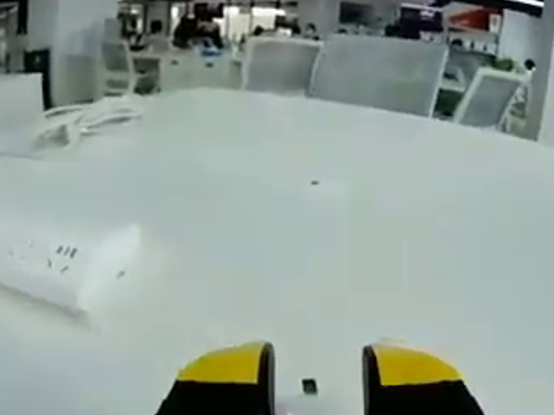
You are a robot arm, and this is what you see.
estimated depth of point x=305, y=13 (millimeters):
4461
point x=533, y=153 or point x=482, y=34 in front:
point x=533, y=153
more distant: point x=76, y=240 or point x=475, y=196:
point x=475, y=196
point x=116, y=62 depth (millimeters):
3091
sensor-to-point x=410, y=99 distance (millimeters):
979
Euclidean point x=533, y=153–point x=305, y=13 (millimeters):
4552
